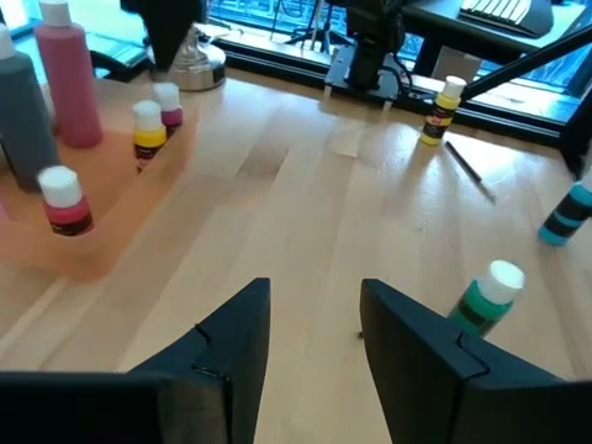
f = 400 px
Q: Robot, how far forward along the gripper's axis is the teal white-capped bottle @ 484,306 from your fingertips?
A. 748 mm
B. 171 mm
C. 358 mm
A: B
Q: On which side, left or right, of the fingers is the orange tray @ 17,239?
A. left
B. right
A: A
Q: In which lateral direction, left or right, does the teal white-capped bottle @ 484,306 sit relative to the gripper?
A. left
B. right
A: B
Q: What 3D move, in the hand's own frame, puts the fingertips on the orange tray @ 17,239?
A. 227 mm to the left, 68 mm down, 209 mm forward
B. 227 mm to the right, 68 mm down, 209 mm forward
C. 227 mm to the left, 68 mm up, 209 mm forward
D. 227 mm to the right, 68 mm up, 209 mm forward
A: A
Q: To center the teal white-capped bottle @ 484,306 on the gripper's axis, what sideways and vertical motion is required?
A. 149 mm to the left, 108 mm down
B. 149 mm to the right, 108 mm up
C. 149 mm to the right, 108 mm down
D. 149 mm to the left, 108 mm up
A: C
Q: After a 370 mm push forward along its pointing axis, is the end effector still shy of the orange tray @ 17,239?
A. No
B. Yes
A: A
